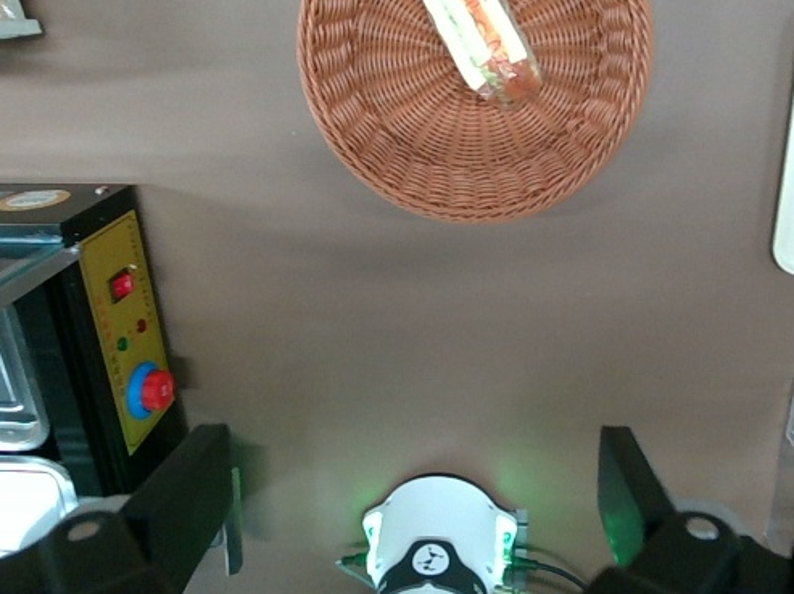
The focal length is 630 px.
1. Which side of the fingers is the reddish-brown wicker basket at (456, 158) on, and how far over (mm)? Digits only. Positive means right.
5
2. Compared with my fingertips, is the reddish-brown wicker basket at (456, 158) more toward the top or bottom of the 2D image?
top
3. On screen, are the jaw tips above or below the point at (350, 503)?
above
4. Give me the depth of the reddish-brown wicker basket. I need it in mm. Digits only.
594
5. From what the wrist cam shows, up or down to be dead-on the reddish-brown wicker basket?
up
